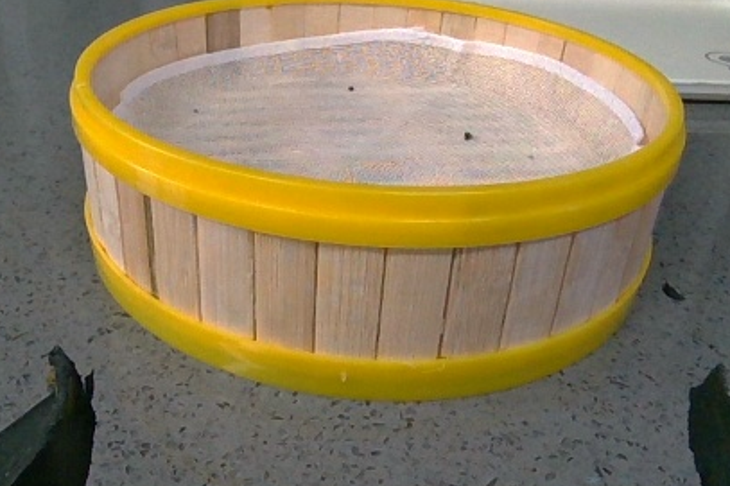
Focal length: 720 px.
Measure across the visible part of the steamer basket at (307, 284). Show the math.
Actual size ≈ 17.9 cm
Opposite edges: (86, 182), (657, 209)
Apparent size = sqrt((657 - 86)^2 + (209 - 182)^2) = 572 px
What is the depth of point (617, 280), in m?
0.223
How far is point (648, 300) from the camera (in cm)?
25.8
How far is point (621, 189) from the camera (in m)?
0.197
